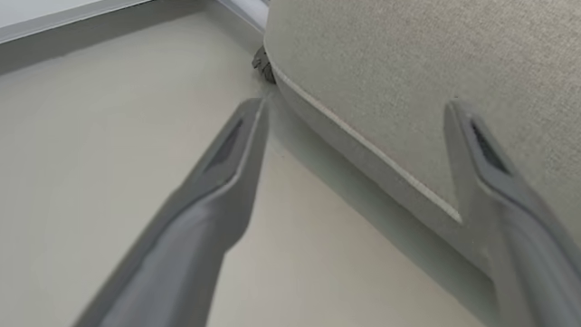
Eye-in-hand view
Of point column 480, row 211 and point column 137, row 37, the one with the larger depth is point column 137, row 37.
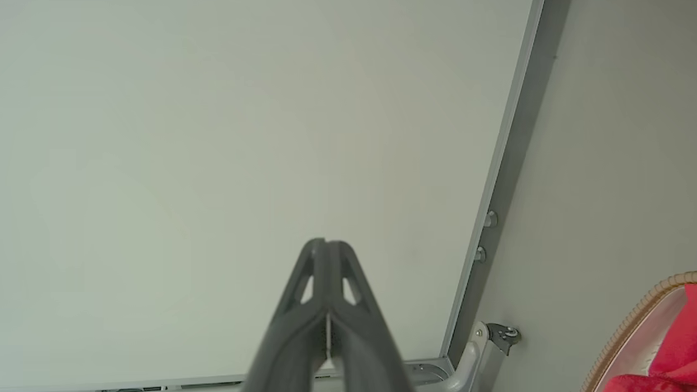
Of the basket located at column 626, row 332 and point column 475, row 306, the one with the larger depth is point column 475, row 306.
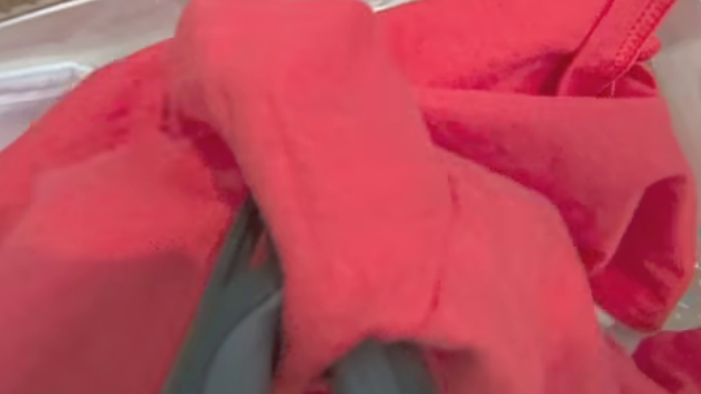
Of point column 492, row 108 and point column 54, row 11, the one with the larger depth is point column 492, row 108.
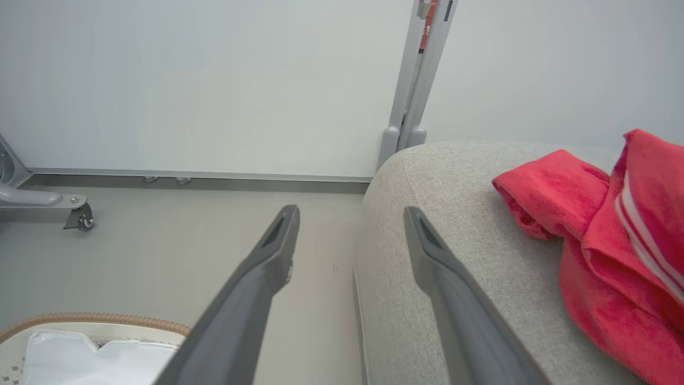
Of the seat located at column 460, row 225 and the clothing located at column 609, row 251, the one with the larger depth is the seat.
